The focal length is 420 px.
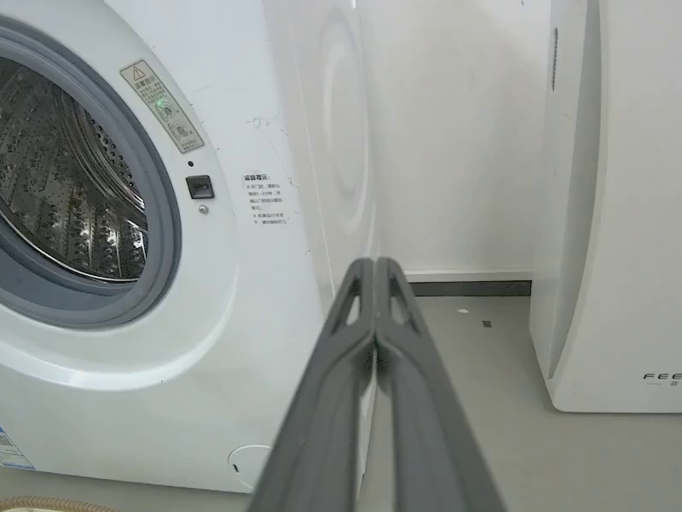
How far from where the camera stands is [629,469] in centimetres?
57.8

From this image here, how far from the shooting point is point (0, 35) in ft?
1.18

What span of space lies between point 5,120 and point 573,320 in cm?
85.0

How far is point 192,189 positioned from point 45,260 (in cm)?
34.5

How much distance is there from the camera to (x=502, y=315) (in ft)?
3.00

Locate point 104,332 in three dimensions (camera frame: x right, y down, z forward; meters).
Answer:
(-0.287, 0.093, 0.524)

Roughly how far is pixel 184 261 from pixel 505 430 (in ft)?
1.84

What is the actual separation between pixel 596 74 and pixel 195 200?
44.4 cm

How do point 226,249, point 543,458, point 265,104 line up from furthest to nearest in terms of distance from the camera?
point 543,458, point 226,249, point 265,104

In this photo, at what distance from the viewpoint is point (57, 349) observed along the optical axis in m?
0.56

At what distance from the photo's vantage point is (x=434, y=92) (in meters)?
0.78

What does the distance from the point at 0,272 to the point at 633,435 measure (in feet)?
3.03

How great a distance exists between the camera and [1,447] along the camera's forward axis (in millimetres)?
682

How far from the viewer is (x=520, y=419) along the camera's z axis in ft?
2.24

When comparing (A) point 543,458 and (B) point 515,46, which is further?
(B) point 515,46

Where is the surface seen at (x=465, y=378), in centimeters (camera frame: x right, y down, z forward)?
(23.4, 23.0, 77.8)

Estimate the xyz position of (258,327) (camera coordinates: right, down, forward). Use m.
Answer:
(-0.085, 0.074, 0.442)

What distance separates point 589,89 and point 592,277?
0.23m

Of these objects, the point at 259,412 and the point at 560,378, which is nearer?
the point at 259,412

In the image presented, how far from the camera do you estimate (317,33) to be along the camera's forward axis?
42.7 centimetres

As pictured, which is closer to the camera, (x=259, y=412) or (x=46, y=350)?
(x=259, y=412)

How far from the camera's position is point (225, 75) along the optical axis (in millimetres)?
321

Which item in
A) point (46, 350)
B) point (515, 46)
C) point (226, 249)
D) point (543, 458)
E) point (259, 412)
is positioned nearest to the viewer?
point (226, 249)
